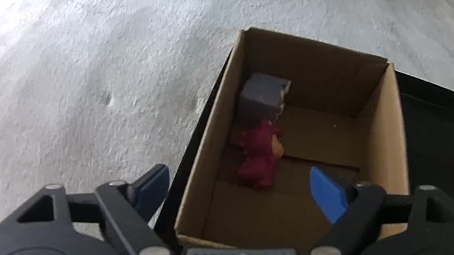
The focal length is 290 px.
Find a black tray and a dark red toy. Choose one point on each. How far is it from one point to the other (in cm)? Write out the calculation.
Black tray: at (437, 115), depth ≈ 34.2 cm
Dark red toy: at (262, 148), depth ≈ 25.7 cm
Offset across the image ≈ 25.9 cm
Depth offset = 34.2 − 25.7 = 8.5 cm
Distance = √(offset across the image² + depth offset²) = √(25.9² + 8.5²) = 27.3 cm
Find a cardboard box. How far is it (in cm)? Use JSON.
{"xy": [341, 120], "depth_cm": 31.6}
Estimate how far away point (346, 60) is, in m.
0.26
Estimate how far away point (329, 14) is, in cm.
49.1
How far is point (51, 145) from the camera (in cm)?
28.4
